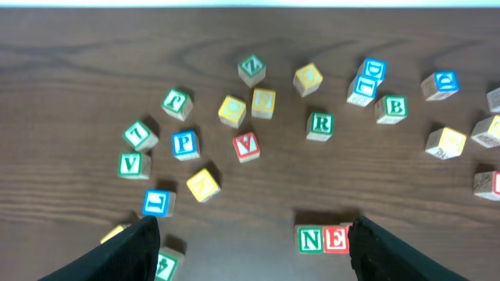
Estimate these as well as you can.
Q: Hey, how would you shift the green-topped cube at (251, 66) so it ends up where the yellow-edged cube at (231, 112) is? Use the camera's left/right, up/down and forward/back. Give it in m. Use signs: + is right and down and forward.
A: [-0.026, 0.067, -0.017]
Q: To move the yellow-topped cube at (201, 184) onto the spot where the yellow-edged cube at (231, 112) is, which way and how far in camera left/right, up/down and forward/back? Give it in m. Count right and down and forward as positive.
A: [0.035, -0.094, 0.025]
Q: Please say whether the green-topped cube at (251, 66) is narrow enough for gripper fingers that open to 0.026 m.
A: no
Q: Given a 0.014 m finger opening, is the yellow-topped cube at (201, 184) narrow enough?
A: no
